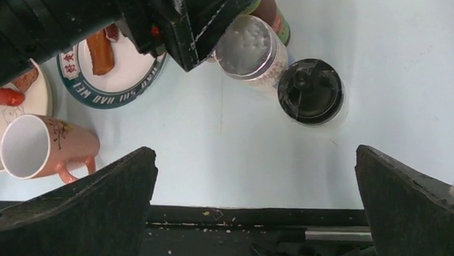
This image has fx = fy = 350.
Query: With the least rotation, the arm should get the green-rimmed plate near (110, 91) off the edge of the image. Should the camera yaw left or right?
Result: right
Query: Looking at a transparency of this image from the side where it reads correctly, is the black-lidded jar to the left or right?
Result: right
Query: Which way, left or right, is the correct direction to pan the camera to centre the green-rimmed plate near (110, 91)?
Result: left
